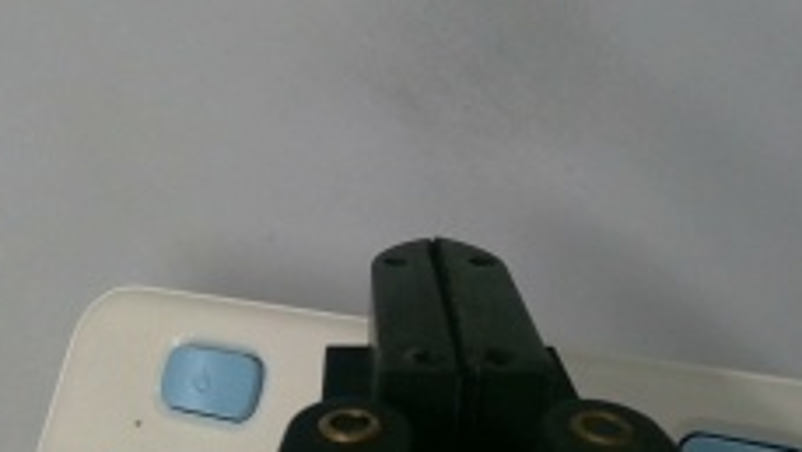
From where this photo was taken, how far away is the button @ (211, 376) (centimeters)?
13.2 centimeters
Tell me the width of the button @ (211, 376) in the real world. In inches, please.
0.5 inches
